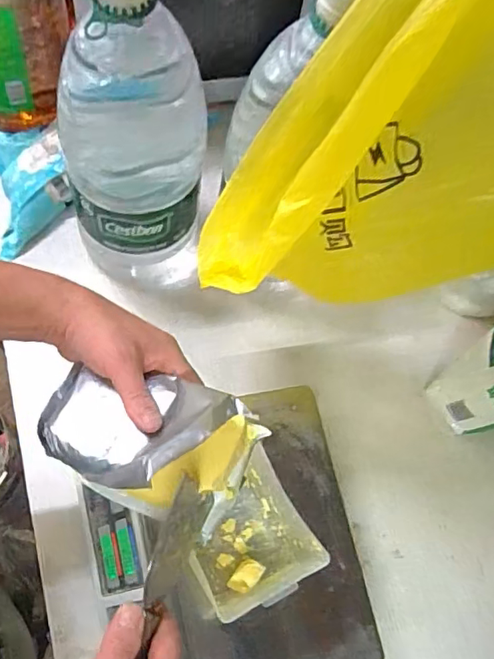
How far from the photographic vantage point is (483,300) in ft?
2.776

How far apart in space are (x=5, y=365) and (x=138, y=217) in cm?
44.2

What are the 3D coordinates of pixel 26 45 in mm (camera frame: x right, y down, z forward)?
(-291, -342, 781)

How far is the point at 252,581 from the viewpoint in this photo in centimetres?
49.9

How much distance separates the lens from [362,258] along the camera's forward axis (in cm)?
58.3

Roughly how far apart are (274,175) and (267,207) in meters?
0.026

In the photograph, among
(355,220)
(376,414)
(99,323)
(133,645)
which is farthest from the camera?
(376,414)

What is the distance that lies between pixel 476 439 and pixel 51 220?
27.11 inches

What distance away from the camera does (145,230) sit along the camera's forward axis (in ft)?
2.382

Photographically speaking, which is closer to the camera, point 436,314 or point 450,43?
point 450,43

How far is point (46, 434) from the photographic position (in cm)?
41.3

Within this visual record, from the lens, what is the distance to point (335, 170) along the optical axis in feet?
1.440

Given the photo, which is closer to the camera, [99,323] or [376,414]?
[99,323]

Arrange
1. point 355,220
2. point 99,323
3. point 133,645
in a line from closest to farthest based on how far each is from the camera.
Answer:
point 133,645
point 99,323
point 355,220

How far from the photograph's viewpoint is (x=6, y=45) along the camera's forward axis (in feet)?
2.544

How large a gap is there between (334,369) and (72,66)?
48.4cm

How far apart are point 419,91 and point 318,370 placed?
0.403 metres

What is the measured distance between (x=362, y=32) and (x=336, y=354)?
1.438ft

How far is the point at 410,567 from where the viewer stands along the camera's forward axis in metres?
0.684

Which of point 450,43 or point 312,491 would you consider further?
point 312,491

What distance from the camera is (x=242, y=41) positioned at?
2.983 feet

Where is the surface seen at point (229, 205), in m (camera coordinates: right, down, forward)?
(-0.022, -0.099, 0.533)

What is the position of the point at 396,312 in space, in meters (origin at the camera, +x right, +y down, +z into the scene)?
(0.208, -0.007, 0.856)
